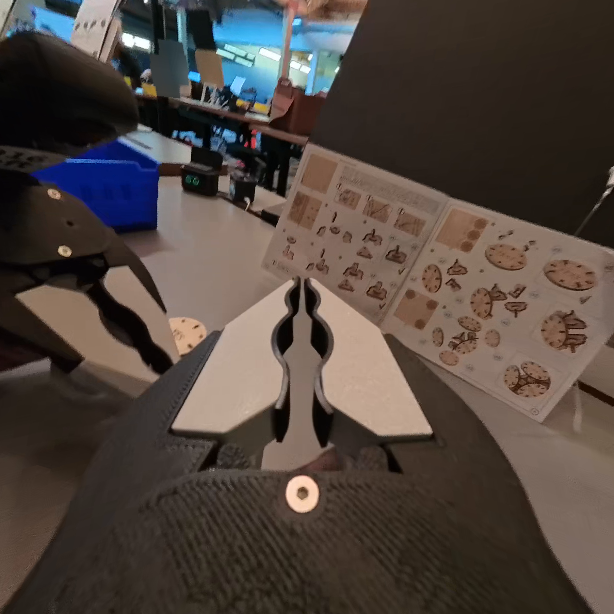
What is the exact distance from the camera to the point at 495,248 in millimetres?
283

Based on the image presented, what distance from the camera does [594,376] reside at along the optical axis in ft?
1.182

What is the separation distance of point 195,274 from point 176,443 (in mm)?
334

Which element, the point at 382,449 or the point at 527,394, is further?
the point at 527,394

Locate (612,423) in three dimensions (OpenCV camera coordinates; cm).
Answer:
(32.2, 12.4, 29.6)

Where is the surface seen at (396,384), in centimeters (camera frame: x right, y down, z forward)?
(2.4, 2.2, 7.7)

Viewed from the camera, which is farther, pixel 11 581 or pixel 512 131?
pixel 512 131

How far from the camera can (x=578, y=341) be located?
0.261m

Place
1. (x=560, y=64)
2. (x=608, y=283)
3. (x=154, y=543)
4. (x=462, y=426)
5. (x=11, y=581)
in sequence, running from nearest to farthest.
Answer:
1. (x=154, y=543)
2. (x=462, y=426)
3. (x=11, y=581)
4. (x=608, y=283)
5. (x=560, y=64)

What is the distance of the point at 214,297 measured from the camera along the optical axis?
1.089 feet

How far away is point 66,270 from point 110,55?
3.567 feet

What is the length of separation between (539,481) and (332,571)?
278 millimetres

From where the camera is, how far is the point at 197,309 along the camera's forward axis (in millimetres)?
306

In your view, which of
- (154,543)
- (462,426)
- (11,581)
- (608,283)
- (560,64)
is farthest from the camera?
(560,64)

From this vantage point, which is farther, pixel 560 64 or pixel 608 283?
pixel 560 64

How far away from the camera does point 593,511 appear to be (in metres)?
0.214

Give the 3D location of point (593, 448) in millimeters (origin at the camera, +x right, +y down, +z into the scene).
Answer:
(269, 133, 264)

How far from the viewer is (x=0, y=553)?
0.132 m

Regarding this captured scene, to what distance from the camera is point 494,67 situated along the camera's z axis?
0.964 feet

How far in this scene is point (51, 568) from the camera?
0.044m

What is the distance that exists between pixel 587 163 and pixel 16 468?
0.507 m

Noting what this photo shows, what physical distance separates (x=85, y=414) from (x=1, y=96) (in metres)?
0.185

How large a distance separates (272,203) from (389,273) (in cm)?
46.2
